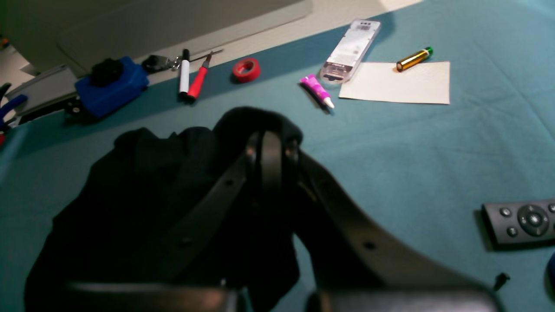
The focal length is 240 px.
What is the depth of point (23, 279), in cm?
29.7
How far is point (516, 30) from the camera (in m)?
0.363
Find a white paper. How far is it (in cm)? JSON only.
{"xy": [419, 85], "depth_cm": 33.7}
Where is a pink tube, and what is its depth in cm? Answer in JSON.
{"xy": [309, 80], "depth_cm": 37.3}
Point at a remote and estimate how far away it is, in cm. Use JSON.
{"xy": [521, 220], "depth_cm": 21.5}
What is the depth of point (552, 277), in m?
0.196
